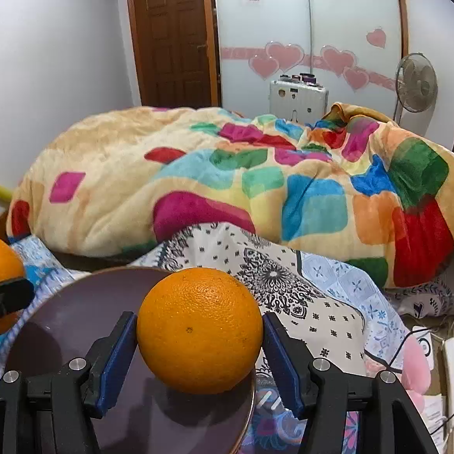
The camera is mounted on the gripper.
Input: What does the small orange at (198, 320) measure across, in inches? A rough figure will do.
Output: The small orange at (198, 320): about 2 in.
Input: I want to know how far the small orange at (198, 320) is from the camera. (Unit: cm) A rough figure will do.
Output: Roughly 10 cm.
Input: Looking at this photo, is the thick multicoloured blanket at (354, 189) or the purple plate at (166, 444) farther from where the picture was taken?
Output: Looks like the thick multicoloured blanket.
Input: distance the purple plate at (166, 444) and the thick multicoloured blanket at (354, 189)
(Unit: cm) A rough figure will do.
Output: approx 48 cm
